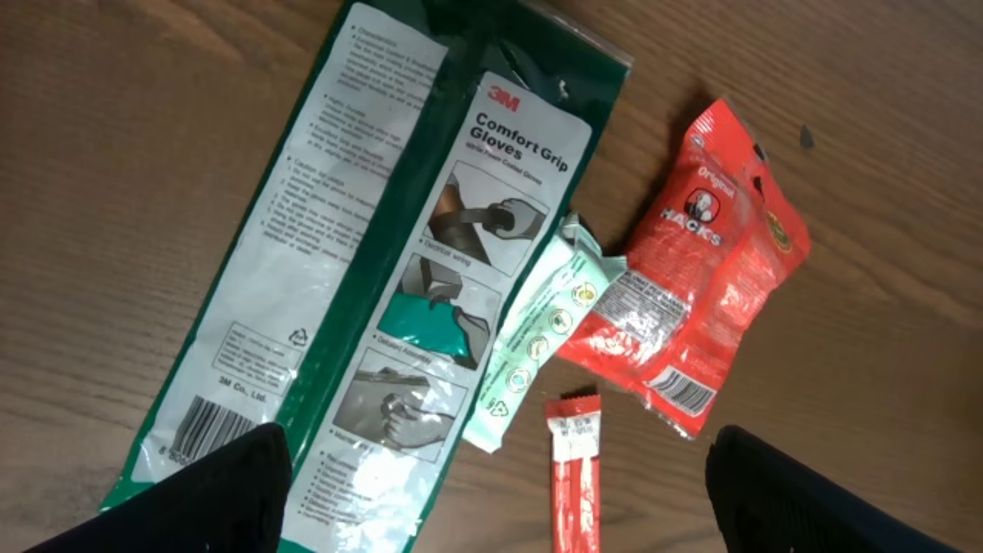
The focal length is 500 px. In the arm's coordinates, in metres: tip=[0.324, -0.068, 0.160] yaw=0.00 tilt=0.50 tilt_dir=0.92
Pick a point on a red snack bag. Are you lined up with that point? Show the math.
Red snack bag: at (718, 245)
Going straight down, the gripper lands at: (397, 332)
Error right in the image ≈ 0.165 m
Error up in the image ≈ 0.040 m
Image right, in the arm's axes = (cos(yaw), sin(yaw)) = (cos(0.00), sin(0.00)) = (1.000, 0.000)
Image up, in the arm's axes = (-sin(yaw), cos(yaw)) = (0.000, 1.000)
Move = error right × image right + error up × image up = 0.165 × (1.000, 0.000) + 0.040 × (0.000, 1.000) = (0.165, 0.040) m
New position = tip + move = (0.324, -0.068) + (0.165, 0.040) = (0.489, -0.028) m
Length of the move = √(0.165² + 0.040²) = 0.170 m
Lined up (within 0.02 m)? 0.170 ≥ 0.02, so no
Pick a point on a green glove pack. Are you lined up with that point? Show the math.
Green glove pack: at (449, 117)
Going straight down, the gripper lands at: (397, 332)
Error right in the image ≈ 0.024 m
Error up in the image ≈ 0.099 m
Image right, in the arm's axes = (cos(yaw), sin(yaw)) = (cos(0.00), sin(0.00)) = (1.000, 0.000)
Image up, in the arm's axes = (-sin(yaw), cos(yaw)) = (0.000, 1.000)
Move = error right × image right + error up × image up = 0.024 × (1.000, 0.000) + 0.099 × (0.000, 1.000) = (0.024, 0.099) m
New position = tip + move = (0.324, -0.068) + (0.024, 0.099) = (0.348, 0.031) m
Length of the move = √(0.024² + 0.099²) = 0.102 m
Lined up (within 0.02 m)? 0.102 ≥ 0.02, so no
